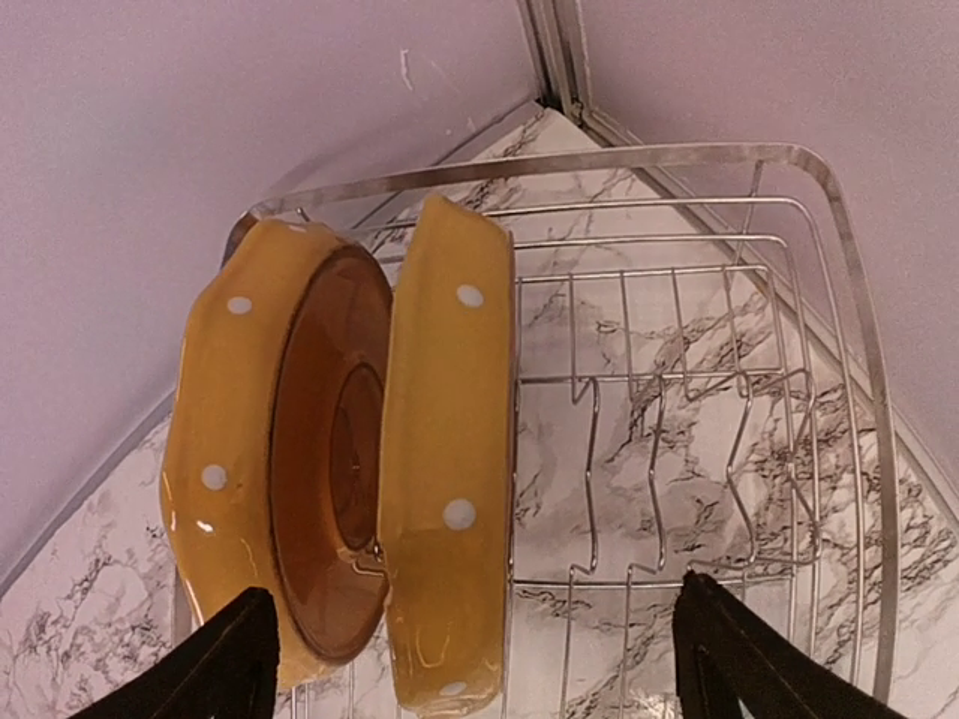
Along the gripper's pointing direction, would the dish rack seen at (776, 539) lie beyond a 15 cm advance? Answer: No.
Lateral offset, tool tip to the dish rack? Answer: The lateral move that lines the hand up with the dish rack is 17 cm to the right.
